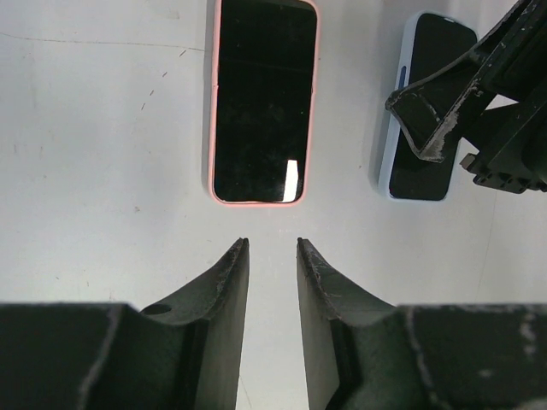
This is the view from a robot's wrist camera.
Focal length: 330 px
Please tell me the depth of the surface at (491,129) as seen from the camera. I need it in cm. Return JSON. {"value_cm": 26.3}
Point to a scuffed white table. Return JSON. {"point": [102, 154]}
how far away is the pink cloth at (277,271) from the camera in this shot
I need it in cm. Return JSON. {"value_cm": null}
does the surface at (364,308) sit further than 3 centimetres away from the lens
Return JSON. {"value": true}
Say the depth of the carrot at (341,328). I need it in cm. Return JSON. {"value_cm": null}
